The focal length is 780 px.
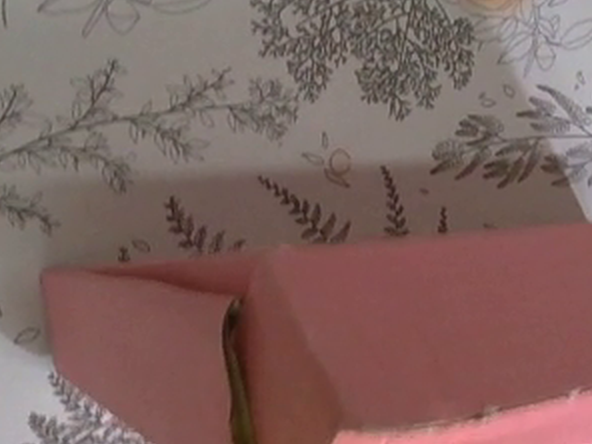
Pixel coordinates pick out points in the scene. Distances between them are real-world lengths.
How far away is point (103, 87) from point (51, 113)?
0.02m

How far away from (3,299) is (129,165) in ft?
0.16

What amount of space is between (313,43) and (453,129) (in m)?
0.06

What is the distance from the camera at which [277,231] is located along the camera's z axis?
236 millimetres

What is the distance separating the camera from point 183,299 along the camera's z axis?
10.6cm

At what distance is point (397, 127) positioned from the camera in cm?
25.4

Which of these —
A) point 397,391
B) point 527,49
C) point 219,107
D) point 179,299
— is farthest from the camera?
point 527,49

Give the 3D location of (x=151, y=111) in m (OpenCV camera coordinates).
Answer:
(-0.040, -0.030, 0.216)

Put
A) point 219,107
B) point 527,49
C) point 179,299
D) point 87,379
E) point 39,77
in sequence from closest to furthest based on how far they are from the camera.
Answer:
point 179,299, point 87,379, point 39,77, point 219,107, point 527,49

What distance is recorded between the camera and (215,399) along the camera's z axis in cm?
9.6

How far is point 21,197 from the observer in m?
0.20

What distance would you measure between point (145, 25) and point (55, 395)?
0.10 m

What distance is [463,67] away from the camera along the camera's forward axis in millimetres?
265

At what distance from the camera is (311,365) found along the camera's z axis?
0.08 meters

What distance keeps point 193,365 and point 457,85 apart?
187mm

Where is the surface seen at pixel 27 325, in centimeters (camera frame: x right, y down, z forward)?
(-7.2, 2.7, 20.3)

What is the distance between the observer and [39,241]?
204 mm

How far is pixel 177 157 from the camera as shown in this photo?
0.722 feet

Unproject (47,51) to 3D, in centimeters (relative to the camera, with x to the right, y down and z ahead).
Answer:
(-6.5, -4.4, 20.2)

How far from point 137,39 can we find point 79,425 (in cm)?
10.7

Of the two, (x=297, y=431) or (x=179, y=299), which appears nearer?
(x=297, y=431)

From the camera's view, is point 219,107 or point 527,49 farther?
point 527,49
